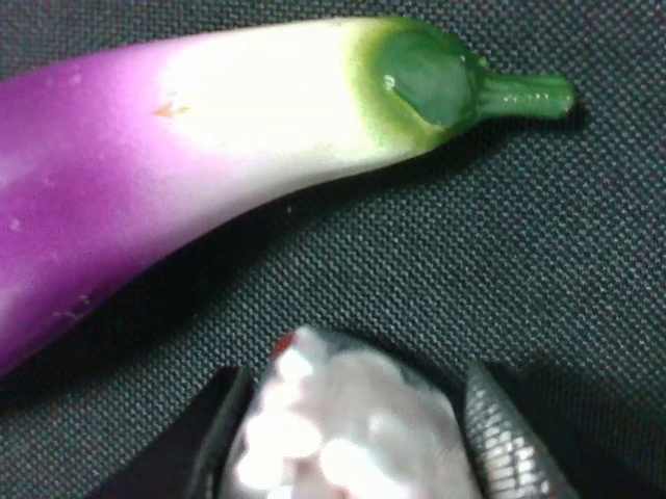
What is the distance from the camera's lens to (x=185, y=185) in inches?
4.26

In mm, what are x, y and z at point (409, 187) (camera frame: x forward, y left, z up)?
(140, -16, 14)

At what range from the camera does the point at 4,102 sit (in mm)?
106

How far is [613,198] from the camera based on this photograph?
13.9 cm

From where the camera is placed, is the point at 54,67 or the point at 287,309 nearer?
the point at 54,67

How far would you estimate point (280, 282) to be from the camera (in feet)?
0.472

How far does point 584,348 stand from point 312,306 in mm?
61

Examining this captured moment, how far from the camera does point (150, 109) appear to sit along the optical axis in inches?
4.18

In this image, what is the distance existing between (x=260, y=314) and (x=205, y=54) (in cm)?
6.0

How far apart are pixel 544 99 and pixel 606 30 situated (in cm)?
2.6

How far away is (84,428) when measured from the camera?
94 mm

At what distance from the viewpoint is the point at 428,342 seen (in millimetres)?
144

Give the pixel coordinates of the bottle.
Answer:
(343,427)

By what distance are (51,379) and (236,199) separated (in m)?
0.072

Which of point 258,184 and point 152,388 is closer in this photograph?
point 258,184

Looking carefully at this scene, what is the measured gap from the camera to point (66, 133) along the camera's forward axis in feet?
0.339

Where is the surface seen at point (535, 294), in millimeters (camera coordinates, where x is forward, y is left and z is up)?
(142, -45, -10)

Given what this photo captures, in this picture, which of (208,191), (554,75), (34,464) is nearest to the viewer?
(34,464)
